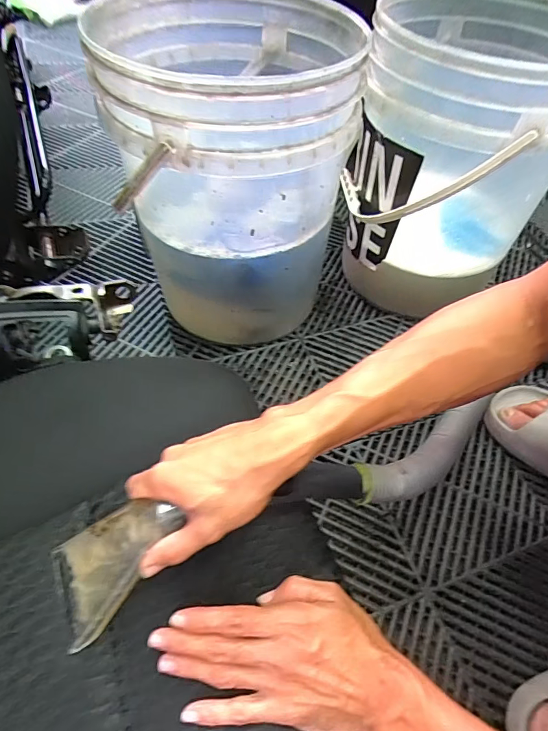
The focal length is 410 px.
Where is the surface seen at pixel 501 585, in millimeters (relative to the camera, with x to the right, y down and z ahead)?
(267, 258, 466)

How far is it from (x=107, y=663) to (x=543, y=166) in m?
0.690

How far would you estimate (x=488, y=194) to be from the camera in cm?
50.1

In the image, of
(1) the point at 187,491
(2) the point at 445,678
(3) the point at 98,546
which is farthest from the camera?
(2) the point at 445,678

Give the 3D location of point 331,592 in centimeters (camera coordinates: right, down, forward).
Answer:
(4.8, 18.7, 33.2)

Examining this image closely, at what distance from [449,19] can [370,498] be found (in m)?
0.671

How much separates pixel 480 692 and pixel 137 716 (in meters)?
0.335

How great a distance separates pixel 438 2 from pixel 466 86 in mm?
257

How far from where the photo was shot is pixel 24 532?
400 millimetres

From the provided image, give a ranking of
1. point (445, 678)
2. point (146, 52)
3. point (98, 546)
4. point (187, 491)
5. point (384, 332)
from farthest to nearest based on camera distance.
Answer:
point (384, 332), point (146, 52), point (445, 678), point (98, 546), point (187, 491)

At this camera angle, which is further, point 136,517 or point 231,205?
point 231,205

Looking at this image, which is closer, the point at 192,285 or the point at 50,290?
the point at 50,290

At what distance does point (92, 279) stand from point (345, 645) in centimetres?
67.0

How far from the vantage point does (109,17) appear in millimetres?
490

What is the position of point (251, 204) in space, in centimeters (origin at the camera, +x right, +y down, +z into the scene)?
(-2.3, -17.5, 45.7)

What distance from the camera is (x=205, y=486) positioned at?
0.306 m

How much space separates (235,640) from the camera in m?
0.308

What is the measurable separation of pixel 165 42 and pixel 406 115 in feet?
1.073

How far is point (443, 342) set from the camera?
1.051 feet

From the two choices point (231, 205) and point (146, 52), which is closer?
point (231, 205)

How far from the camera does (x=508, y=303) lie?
322mm

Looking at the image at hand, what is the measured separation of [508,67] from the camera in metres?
0.397

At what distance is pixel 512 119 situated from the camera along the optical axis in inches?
17.24
